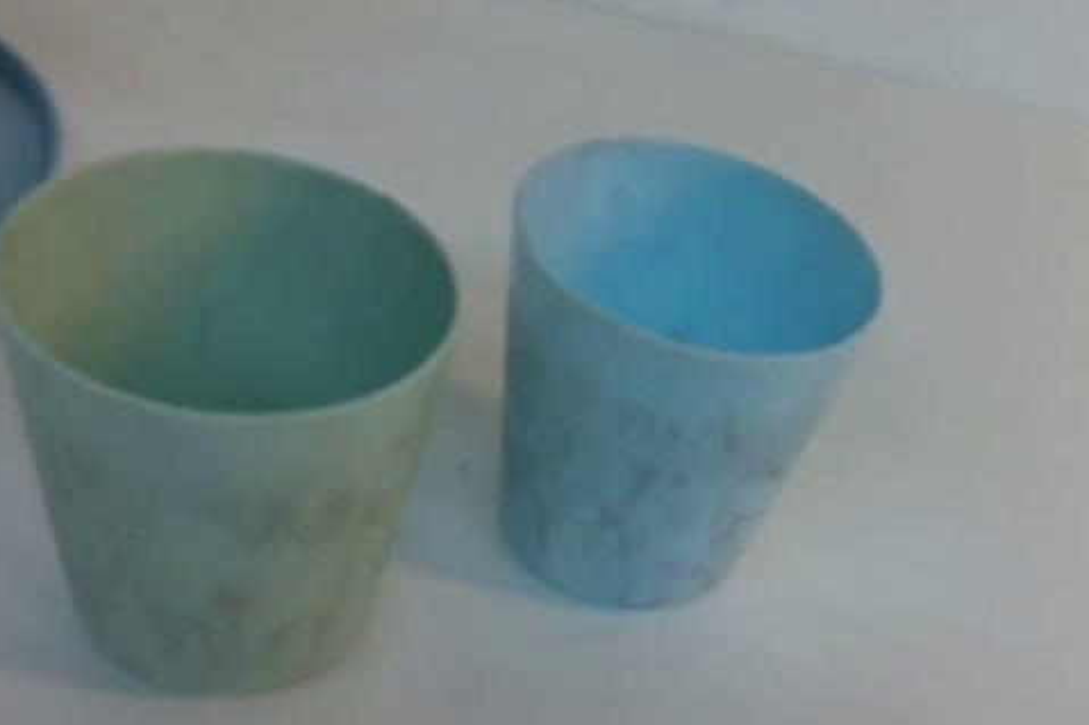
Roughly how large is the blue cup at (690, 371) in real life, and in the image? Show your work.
True size ≈ 10.6 cm
Endpoints: (680, 604), (701, 148)
Size in pixels = √((701 − 680)² + (604 − 148)²) = 456 px
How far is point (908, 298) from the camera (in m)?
0.46
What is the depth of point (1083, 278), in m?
0.49
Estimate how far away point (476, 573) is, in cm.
32.4
